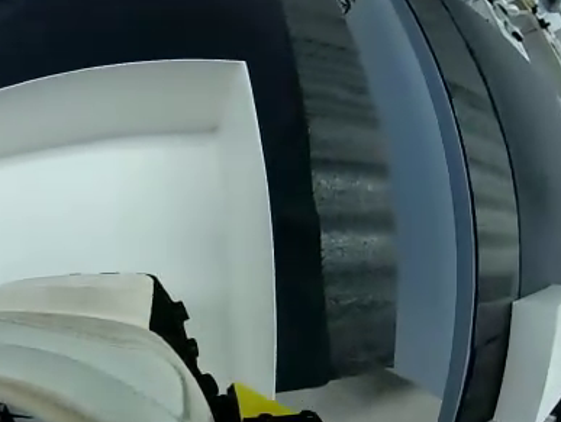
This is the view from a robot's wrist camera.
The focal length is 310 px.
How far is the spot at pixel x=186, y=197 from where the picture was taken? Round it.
33 centimetres
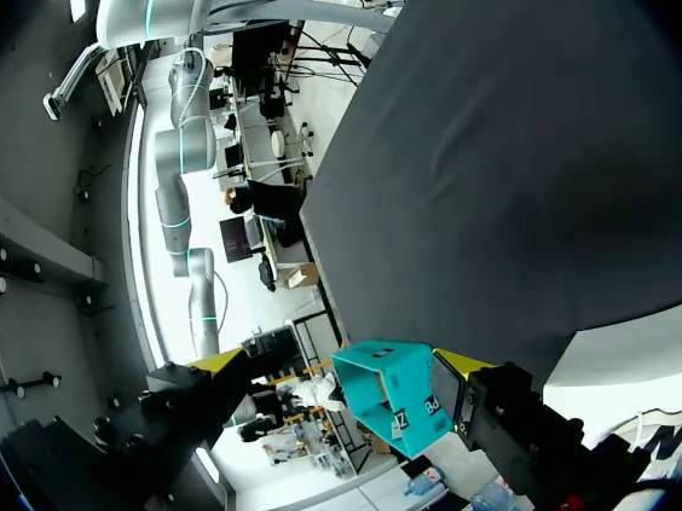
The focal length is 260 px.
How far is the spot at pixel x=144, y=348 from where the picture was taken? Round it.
223 centimetres
